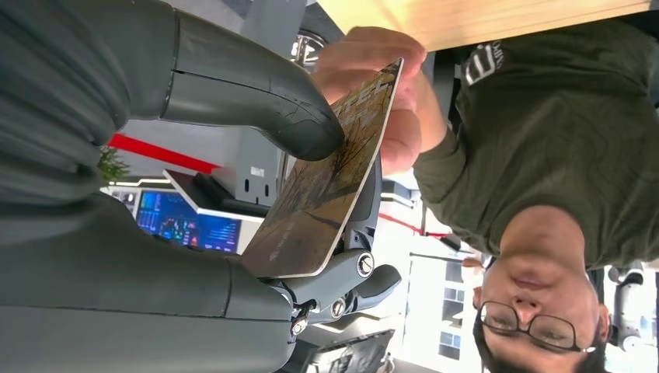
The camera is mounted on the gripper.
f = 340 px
How far away does the spot at (182, 235) sit from the point where this was shot, in metres? Answer: approx. 7.52 m
camera distance: the spot at (163, 203) less than the spot at (206, 186)? Answer: no
Is the spot at (430, 281) out past 4 m from the camera? Answer: yes
